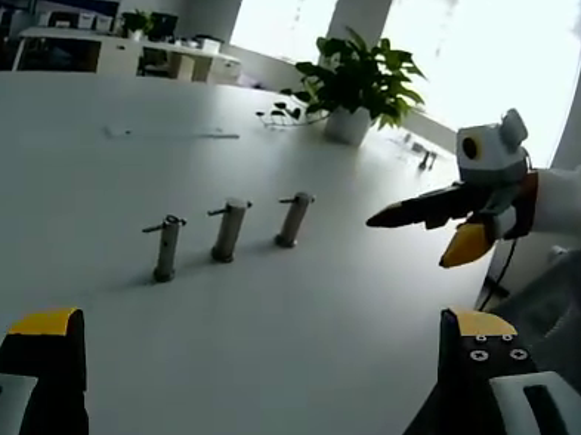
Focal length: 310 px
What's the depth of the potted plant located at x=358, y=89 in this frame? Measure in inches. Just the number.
33.5
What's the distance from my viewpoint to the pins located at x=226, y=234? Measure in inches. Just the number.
11.6
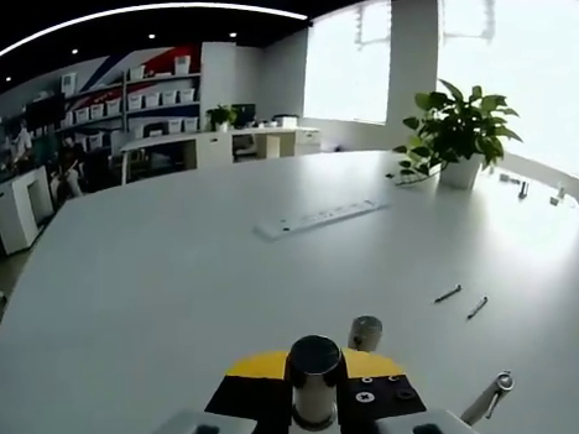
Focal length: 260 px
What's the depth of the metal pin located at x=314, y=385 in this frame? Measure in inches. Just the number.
3.5
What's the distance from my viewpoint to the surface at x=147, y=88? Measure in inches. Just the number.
160.0
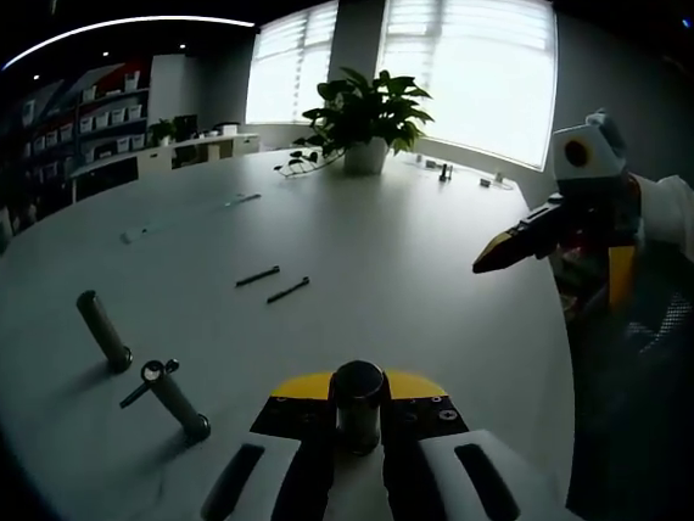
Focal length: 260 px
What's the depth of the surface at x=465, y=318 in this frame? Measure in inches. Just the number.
9.1
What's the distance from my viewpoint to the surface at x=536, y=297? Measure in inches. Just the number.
10.7
